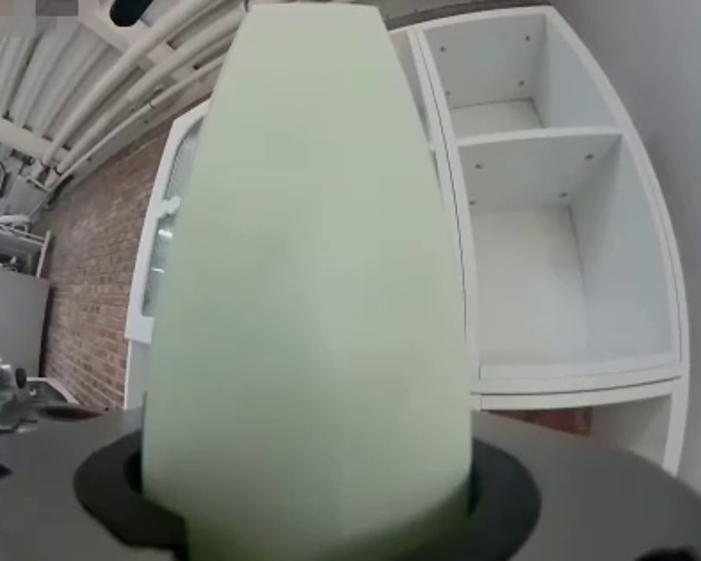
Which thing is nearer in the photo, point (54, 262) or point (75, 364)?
point (75, 364)

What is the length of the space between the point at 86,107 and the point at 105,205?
2.220 ft

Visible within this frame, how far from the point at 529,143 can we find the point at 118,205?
6.344ft

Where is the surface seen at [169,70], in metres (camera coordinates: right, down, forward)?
(-0.856, -1.058, 0.923)

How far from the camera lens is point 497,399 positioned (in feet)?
0.941

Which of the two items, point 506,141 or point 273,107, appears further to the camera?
point 506,141

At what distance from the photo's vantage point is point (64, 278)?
138.5 centimetres

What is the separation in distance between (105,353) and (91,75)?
193.8cm

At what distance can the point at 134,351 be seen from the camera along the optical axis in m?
0.511

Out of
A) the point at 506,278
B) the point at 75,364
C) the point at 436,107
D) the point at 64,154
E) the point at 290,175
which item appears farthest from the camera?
the point at 64,154

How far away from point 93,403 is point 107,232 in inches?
40.75

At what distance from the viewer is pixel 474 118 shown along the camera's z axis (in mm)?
602

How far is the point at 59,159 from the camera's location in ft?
4.637

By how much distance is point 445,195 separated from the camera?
350mm

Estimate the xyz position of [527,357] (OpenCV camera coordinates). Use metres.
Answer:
(0.343, 0.147, 0.482)

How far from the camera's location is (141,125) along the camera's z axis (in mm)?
1284

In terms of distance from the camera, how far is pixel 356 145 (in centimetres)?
6.7

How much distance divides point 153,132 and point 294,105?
1.952 metres

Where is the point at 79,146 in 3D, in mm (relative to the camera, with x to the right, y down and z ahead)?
(-2042, -1036, 1280)

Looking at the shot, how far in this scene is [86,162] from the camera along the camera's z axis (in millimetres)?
1529

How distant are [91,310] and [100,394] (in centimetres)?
51.3

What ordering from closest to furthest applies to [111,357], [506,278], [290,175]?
[290,175], [506,278], [111,357]

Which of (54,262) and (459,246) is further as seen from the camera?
(54,262)
